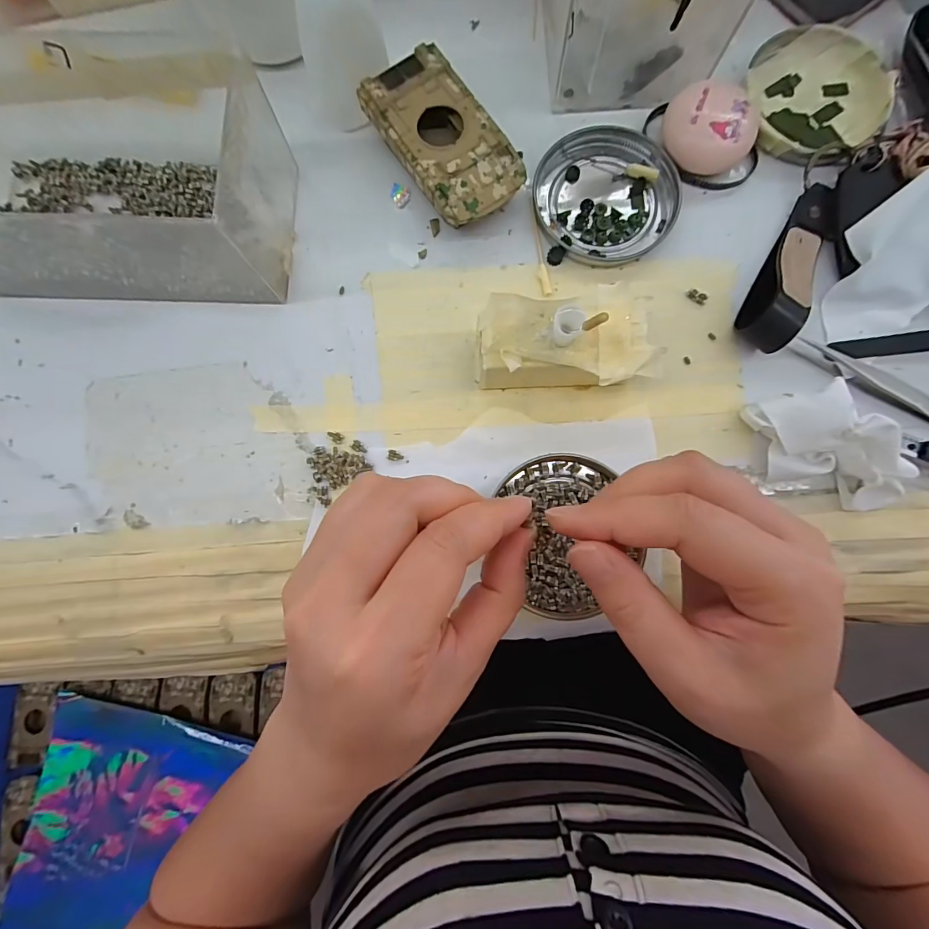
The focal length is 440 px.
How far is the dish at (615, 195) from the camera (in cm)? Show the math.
Endpoints: (531, 195), (682, 195)
Real size ≈ 8.4 cm
Size in pixels = 682 - 531 = 151 px
Depth = focal length * real size / size in pixels = 440 * 8.4 / 151 = 24.5 cm
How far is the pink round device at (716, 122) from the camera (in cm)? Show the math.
Endpoints: (662, 127), (759, 127)
Real size ≈ 5.3 cm
Size in pixels = 759 - 662 = 97 px
Depth = focal length * real size / size in pixels = 440 * 5.3 / 97 = 24.0 cm
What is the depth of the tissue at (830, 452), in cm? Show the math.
Endpoints: (766, 479), (899, 426)
Real size ≈ 7.0 cm
Size in pixels = sqrt((899 - 766)^2 + (479 - 426)^2) = 143 px
Depth = focal length * real size / size in pixels = 440 * 7.0 / 143 = 21.5 cm
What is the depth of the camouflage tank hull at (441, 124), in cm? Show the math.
Endpoints: (391, 65), (498, 209)
Real size ≈ 9.9 cm
Size in pixels = sqrt((498 - 391)^2 + (209 - 65)^2) = 179 px
Depth = focal length * real size / size in pixels = 440 * 9.9 / 179 = 24.3 cm
